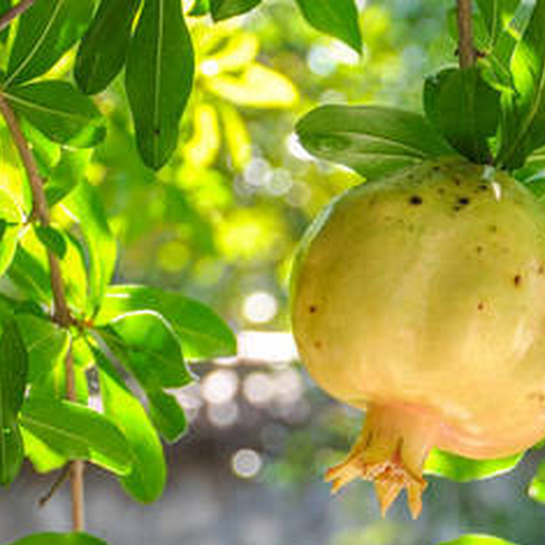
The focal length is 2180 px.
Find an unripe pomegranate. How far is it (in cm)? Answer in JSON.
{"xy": [441, 318], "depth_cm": 52.4}
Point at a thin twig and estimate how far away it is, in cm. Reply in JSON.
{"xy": [52, 277], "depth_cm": 68.2}
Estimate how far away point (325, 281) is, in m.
0.535
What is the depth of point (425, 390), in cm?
53.1
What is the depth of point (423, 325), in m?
0.524
